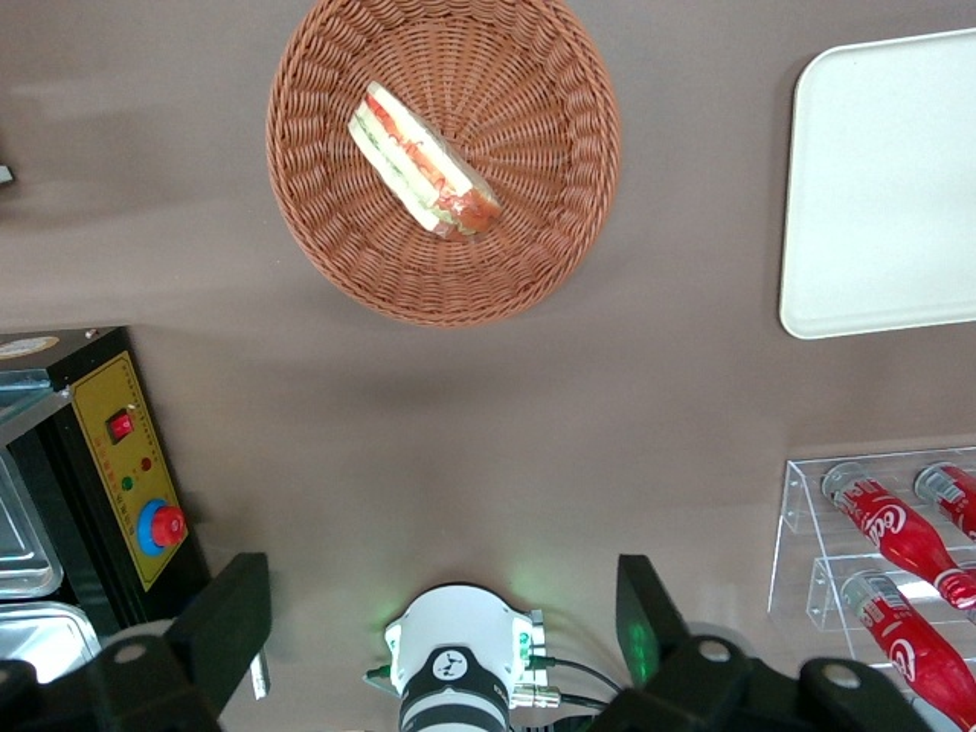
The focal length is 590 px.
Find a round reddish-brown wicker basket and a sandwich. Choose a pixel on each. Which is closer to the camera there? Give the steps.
Round reddish-brown wicker basket: pixel (330, 227), depth ≈ 53.4 cm
Sandwich: pixel (421, 160), depth ≈ 44.8 cm
Comparison: 44.8 < 53.4
Answer: sandwich
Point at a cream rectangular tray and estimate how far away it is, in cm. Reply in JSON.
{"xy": [886, 183], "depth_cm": 55.0}
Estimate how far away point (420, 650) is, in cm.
66.0
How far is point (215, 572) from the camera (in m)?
0.733
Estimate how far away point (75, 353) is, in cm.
52.9
